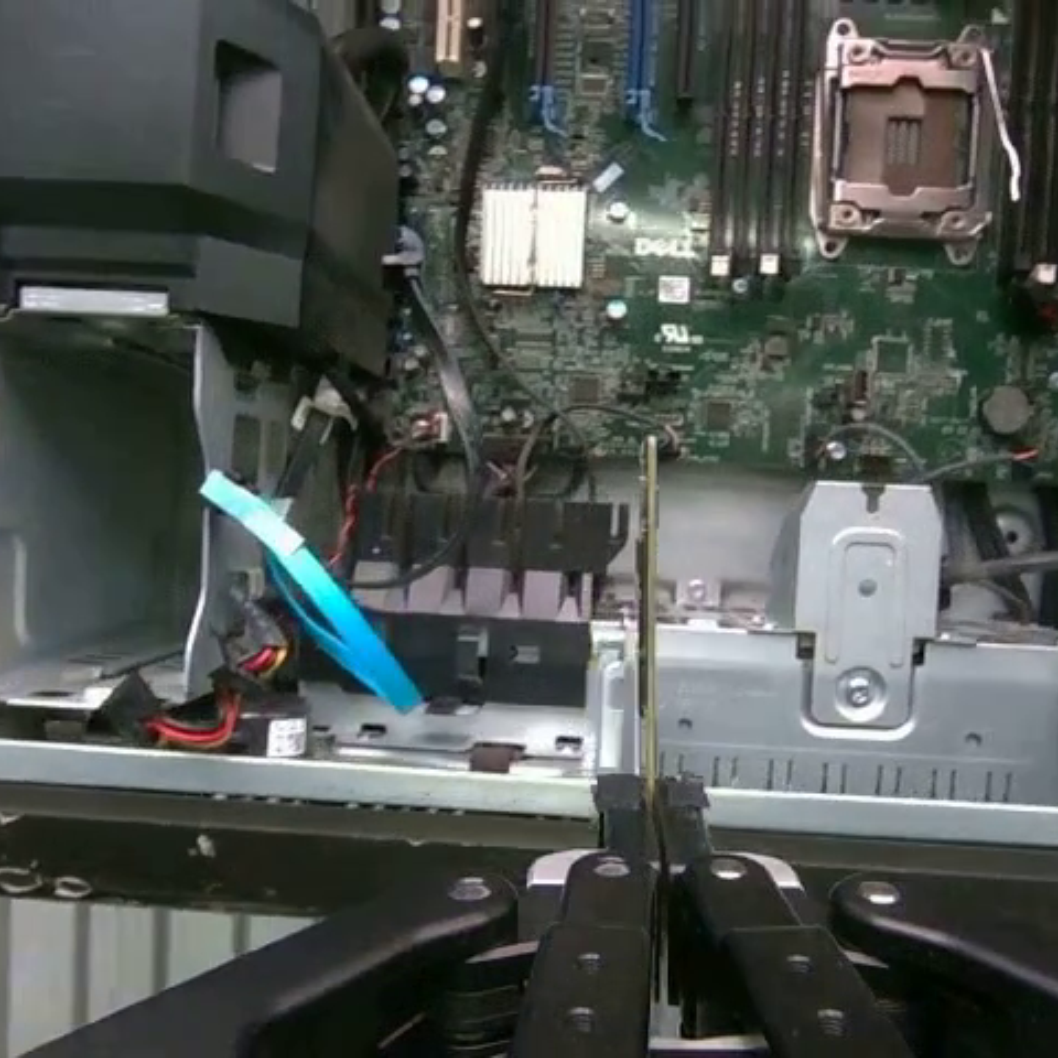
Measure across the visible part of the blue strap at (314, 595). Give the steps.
True span ≈ 8.9 cm
Endpoints: (219, 473), (404, 711)
Span in pixels = sqrt((404 - 219)^2 + (711 - 473)^2) = 301 px
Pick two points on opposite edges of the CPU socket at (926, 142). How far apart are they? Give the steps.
True span ≈ 7.5 cm
Endpoints: (815, 139), (989, 145)
Span in pixels = sqrt((989 - 815)^2 + (145 - 139)^2) = 174 px
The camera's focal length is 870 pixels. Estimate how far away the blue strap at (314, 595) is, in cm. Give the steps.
Depth = focal length * true span / span in pixels = 870 * 8.9 / 301 = 25.7 cm
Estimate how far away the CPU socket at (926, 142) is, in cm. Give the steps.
Depth = focal length * true span / span in pixels = 870 * 7.5 / 174 = 37.5 cm
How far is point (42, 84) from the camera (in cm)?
23.7
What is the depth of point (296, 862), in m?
0.24
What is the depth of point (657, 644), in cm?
30.2
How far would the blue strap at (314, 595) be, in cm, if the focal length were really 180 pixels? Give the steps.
Depth = focal length * true span / span in pixels = 180 * 8.9 / 301 = 5.3 cm
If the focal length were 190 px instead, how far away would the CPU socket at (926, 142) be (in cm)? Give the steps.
Depth = focal length * true span / span in pixels = 190 * 7.5 / 174 = 8.2 cm
